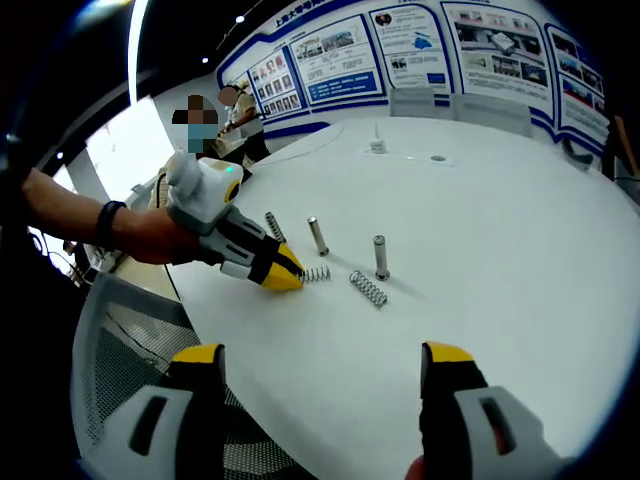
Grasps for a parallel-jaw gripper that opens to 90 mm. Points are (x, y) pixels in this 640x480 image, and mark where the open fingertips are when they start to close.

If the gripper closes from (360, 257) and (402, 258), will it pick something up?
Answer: Yes

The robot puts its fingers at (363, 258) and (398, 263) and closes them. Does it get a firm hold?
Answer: Yes

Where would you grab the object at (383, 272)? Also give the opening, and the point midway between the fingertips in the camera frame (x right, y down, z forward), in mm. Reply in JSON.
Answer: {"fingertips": [[360, 256], [403, 263]], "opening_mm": 49, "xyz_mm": [62, 13, 222]}

